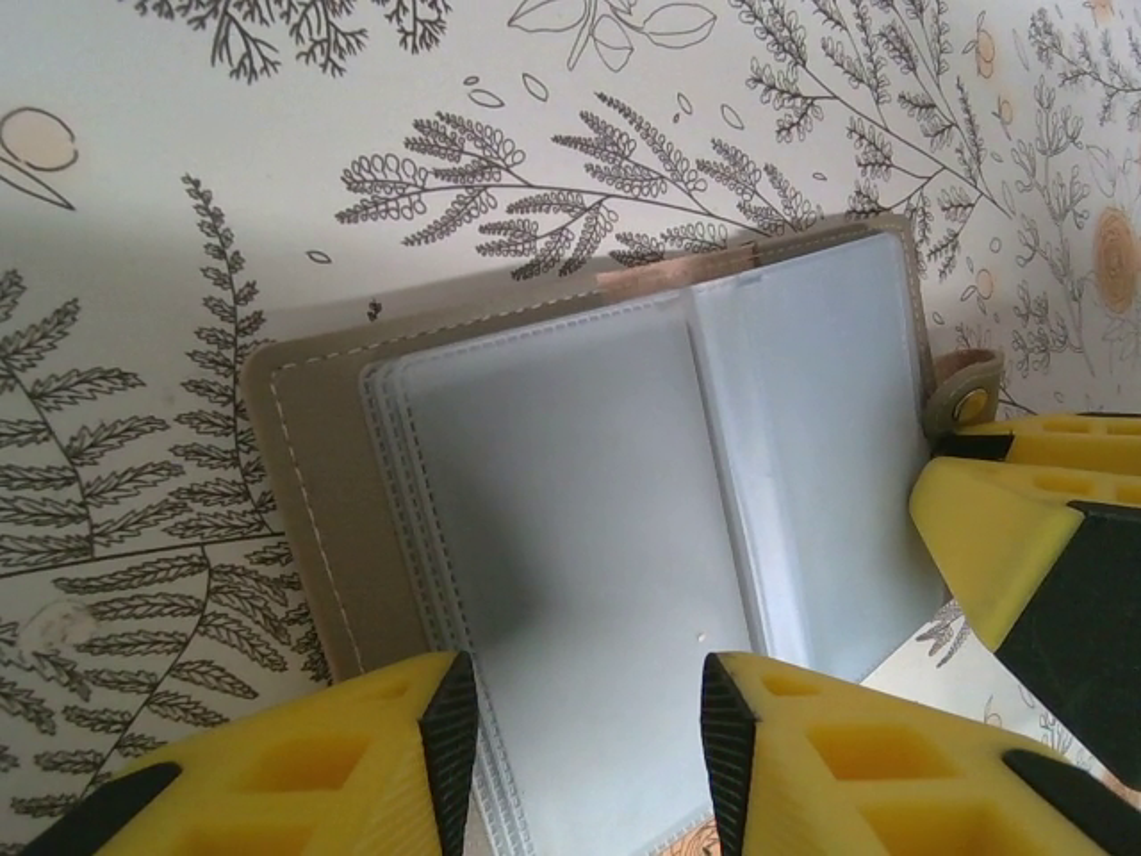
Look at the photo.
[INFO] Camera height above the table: 10.4 centimetres
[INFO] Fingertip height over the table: 2.7 centimetres
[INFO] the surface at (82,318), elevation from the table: 0.0 centimetres
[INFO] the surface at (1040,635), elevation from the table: 4.0 centimetres
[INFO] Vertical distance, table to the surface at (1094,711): 4.8 centimetres
